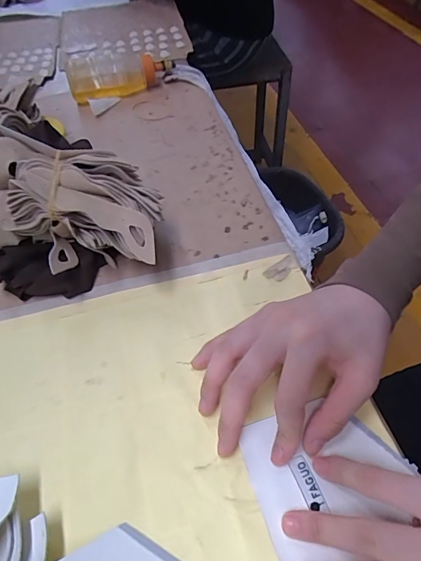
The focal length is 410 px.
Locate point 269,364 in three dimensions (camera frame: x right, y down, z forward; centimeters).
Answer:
(3.7, 5.2, 25.3)

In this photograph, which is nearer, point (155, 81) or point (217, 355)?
point (217, 355)

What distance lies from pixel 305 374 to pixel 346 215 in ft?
4.309

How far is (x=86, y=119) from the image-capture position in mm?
520

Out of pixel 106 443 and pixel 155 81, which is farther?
pixel 155 81

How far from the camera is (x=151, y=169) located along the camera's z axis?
0.445m

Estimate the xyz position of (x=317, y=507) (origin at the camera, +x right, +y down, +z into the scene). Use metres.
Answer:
(0.063, 0.134, 0.240)

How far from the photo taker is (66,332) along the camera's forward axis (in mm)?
321

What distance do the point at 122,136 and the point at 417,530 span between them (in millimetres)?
460

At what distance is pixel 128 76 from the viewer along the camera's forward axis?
53.6 cm

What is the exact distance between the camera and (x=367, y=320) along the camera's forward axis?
0.264m

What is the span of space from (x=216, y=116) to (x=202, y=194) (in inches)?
5.70

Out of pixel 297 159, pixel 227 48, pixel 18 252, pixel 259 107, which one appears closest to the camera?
pixel 18 252

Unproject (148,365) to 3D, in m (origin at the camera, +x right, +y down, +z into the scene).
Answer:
(-0.046, 0.063, 0.300)

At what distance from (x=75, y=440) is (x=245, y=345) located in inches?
5.04

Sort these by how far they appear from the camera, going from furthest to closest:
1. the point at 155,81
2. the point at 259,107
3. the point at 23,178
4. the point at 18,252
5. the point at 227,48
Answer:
1. the point at 259,107
2. the point at 227,48
3. the point at 155,81
4. the point at 18,252
5. the point at 23,178

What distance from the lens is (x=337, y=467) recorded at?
239 mm

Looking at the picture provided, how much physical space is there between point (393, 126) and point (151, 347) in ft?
6.583

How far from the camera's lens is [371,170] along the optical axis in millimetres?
1641

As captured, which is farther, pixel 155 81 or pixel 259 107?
pixel 259 107

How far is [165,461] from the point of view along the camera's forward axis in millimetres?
259

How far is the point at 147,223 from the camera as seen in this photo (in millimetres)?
307

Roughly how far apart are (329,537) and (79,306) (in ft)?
0.783
